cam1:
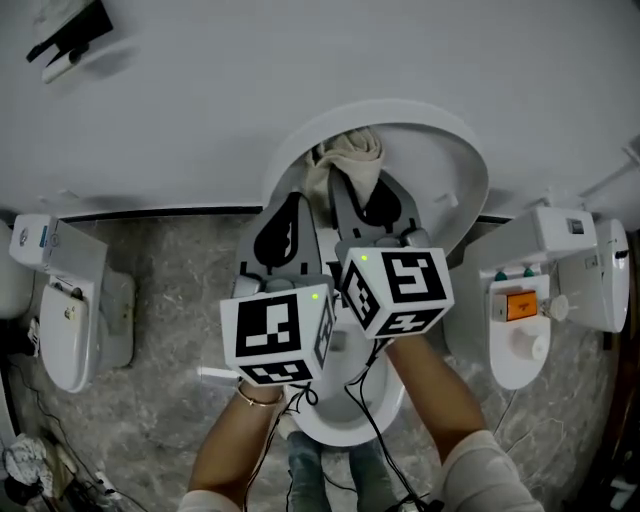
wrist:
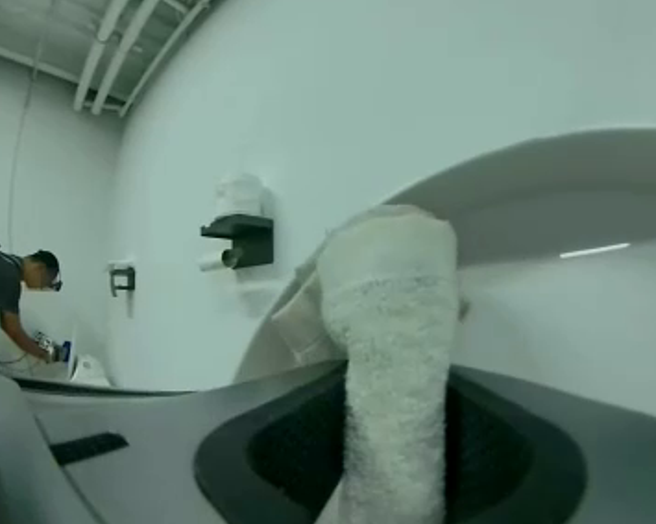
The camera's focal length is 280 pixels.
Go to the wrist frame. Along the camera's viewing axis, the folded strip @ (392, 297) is eighty-five millimetres out.
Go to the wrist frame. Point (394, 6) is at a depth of four hundred fifty-six millimetres.
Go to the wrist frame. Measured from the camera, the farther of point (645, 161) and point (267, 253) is point (267, 253).
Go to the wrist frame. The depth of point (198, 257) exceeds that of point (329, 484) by seven hundred sixty-eight millimetres.
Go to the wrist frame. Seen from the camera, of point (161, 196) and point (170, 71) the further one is point (170, 71).
